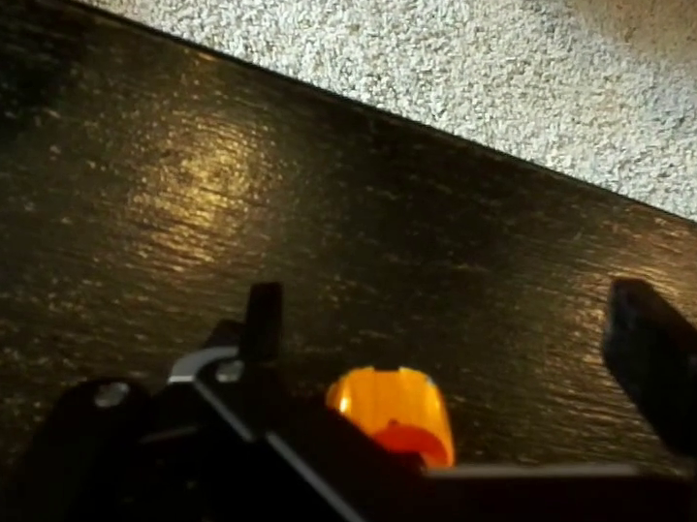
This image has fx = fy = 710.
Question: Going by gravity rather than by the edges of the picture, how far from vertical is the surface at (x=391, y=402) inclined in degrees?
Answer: Approximately 60 degrees.

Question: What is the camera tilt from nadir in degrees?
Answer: Approximately 30 degrees.

